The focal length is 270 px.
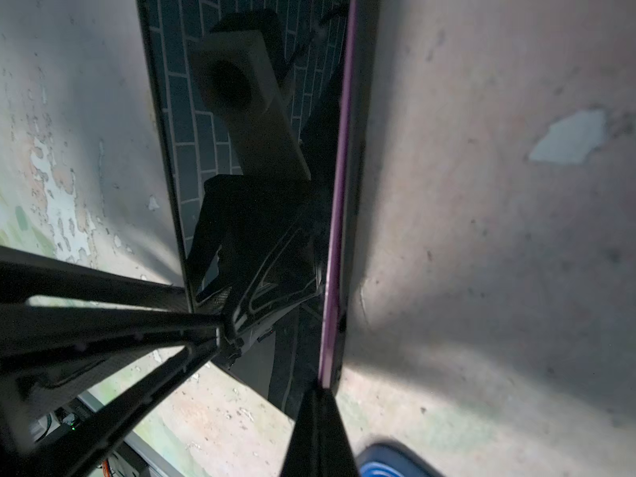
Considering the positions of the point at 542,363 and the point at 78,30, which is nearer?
the point at 542,363

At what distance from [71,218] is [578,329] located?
9.60 inches

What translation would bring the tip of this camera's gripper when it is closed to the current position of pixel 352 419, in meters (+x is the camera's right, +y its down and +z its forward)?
(0.017, 0.018, 0.020)

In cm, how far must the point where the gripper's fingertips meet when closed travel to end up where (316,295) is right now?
3.5

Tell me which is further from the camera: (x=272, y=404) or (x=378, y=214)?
(x=272, y=404)

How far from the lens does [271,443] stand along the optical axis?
149 millimetres

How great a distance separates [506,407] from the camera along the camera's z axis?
0.263 feet

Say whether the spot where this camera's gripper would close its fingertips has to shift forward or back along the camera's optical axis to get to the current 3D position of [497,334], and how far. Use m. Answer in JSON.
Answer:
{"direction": "back", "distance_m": 0.017}

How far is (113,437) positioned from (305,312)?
72mm

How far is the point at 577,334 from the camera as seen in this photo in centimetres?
6.6

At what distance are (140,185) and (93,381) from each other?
0.255ft

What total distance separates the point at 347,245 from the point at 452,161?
1.42 inches

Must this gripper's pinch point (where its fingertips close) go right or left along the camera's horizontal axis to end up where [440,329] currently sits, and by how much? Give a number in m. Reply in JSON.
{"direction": "right", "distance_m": 0.039}

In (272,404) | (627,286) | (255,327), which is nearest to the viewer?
(627,286)

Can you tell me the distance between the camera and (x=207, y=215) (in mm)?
99

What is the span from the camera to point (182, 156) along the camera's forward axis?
89mm

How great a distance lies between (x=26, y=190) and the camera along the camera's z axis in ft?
0.606

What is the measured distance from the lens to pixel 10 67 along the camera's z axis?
0.142 m

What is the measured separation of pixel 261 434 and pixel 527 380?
0.136 m

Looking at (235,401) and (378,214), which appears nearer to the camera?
(378,214)

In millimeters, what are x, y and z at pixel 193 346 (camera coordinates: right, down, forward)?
(-47, 38, 99)

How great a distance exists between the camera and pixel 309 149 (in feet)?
0.265

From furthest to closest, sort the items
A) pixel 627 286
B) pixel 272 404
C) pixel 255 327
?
pixel 272 404 → pixel 255 327 → pixel 627 286

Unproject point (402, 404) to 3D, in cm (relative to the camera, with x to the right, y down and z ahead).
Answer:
(3.1, 5.7, 9.7)

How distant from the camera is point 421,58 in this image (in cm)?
6.3

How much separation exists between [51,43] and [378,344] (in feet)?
0.599

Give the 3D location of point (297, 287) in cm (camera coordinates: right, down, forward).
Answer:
(-0.7, 1.7, 9.6)
